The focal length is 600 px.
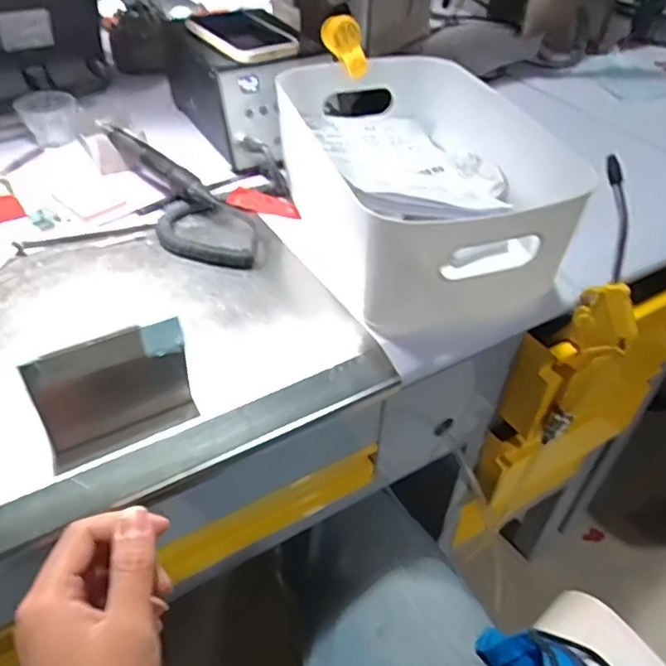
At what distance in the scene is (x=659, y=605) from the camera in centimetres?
121.8

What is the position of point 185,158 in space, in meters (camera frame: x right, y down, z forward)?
(-0.176, -0.208, 0.719)

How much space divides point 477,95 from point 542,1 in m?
0.695

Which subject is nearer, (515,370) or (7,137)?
(515,370)

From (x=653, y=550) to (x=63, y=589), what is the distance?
4.383 feet

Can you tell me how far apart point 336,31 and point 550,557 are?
1.104m

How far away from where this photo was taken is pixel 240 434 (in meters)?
0.431

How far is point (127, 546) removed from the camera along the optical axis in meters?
0.307

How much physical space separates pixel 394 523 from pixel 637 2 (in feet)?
4.173

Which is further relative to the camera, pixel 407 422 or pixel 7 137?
pixel 7 137

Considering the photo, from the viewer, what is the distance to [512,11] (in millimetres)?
1199

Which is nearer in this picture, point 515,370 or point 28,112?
point 515,370

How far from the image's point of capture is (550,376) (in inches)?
23.42

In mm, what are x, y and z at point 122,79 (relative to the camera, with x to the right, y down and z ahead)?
(-323, -388, 924)

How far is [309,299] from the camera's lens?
535 mm

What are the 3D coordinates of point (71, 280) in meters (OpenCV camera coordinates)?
(-0.233, -0.047, 0.538)

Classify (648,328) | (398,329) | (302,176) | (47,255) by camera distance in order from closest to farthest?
1. (398,329)
2. (47,255)
3. (302,176)
4. (648,328)

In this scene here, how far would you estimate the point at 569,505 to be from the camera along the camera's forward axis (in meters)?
1.225

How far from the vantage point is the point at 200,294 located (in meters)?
0.532

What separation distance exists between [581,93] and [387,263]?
762 millimetres

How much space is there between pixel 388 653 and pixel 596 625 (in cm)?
18.0

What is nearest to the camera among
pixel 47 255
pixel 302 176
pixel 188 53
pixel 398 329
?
pixel 398 329

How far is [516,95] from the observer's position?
3.385 ft
